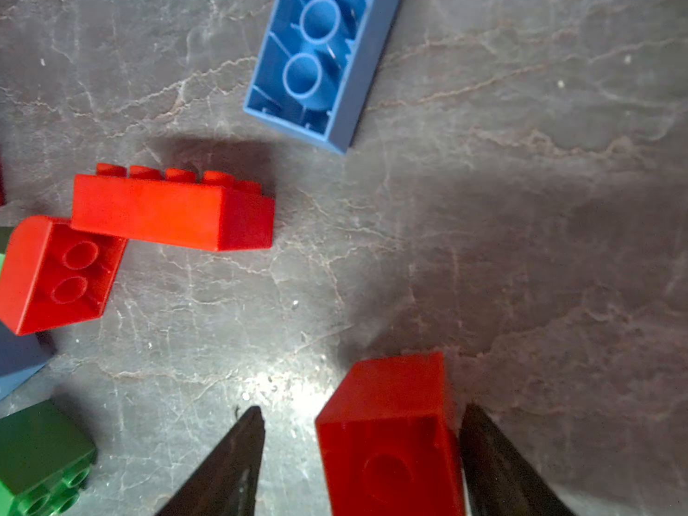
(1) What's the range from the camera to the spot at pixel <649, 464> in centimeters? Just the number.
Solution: 9.3
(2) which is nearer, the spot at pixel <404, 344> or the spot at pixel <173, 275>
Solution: spot at pixel <404, 344>
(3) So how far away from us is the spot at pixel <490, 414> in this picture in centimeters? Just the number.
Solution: 10.6
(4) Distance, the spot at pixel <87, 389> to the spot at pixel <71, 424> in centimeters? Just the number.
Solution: 2.0
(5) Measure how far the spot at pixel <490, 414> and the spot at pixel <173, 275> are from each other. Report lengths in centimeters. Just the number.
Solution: 13.9
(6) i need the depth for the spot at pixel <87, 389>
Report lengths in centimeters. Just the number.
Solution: 16.5
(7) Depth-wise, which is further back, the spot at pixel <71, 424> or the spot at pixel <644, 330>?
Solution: spot at pixel <71, 424>
